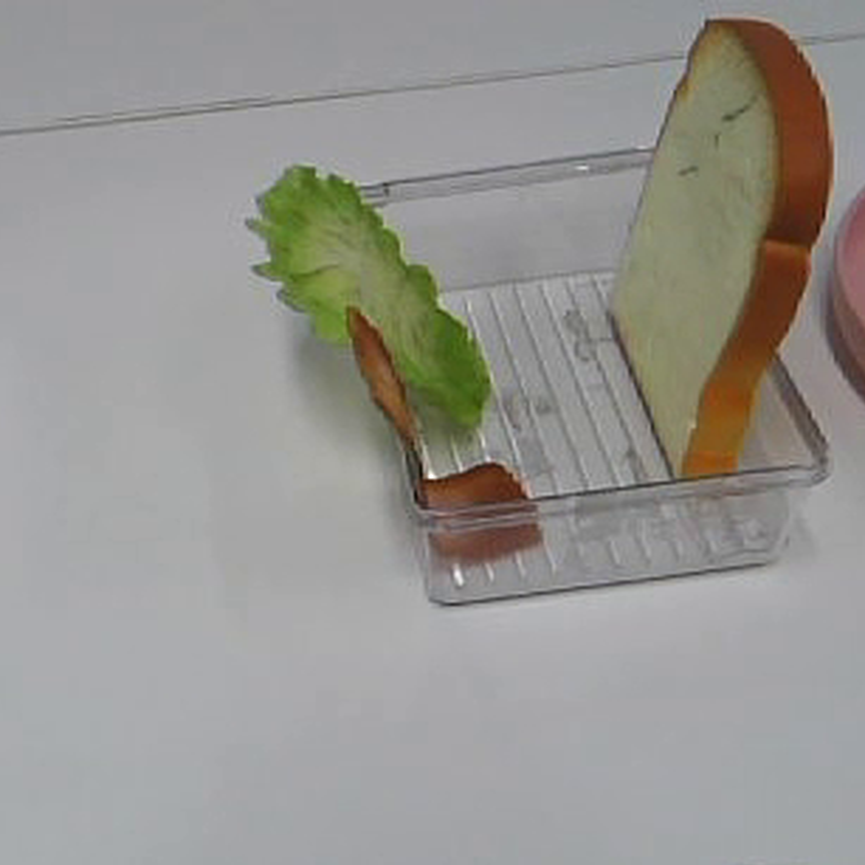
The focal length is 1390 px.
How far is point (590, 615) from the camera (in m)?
0.468
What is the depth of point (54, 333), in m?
0.585
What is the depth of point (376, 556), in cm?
49.2
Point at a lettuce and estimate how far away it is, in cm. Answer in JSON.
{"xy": [333, 252], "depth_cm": 50.9}
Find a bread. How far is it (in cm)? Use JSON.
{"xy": [728, 223], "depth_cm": 45.2}
